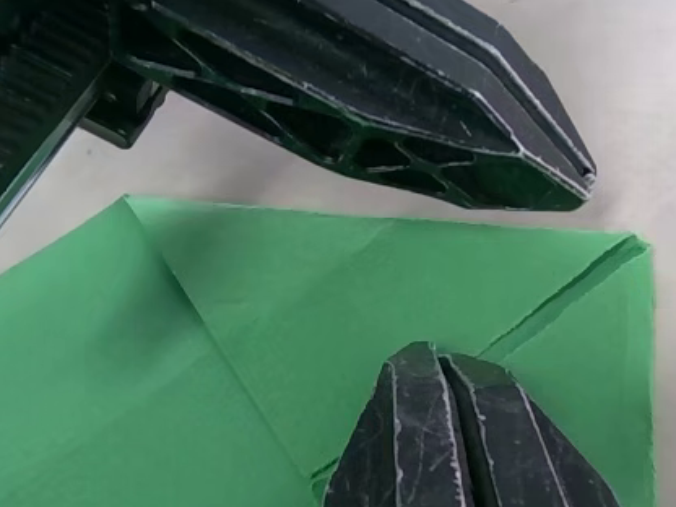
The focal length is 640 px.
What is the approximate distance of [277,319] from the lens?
0.383 feet

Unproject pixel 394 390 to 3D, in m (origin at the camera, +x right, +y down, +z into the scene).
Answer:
(0.007, 0.016, 0.074)

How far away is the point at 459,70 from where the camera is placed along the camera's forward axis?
0.09 metres

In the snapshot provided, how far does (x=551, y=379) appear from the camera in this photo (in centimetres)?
9.2

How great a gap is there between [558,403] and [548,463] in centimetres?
2.7

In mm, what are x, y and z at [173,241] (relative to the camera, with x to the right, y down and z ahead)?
(-32, -2, 130)

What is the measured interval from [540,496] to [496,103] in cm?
5.4

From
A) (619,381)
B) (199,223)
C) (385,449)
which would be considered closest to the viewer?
(385,449)

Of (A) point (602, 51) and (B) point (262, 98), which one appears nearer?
(B) point (262, 98)

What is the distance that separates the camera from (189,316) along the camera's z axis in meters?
0.12

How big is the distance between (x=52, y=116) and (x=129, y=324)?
4.3 centimetres

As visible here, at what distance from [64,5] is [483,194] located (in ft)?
0.23

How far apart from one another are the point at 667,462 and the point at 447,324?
0.04 meters

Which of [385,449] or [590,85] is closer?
[385,449]

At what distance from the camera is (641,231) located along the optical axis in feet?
0.37

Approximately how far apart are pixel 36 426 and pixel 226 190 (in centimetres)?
6.1

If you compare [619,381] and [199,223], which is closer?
[619,381]

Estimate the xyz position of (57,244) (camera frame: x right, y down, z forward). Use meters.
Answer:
(-0.059, -0.002, 0.140)

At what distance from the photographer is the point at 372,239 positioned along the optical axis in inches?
4.63

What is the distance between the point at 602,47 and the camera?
5.43 inches

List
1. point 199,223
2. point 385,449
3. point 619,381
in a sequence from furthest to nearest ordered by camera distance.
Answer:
1. point 199,223
2. point 619,381
3. point 385,449

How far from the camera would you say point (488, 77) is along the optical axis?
0.298ft

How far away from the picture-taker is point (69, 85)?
99 mm
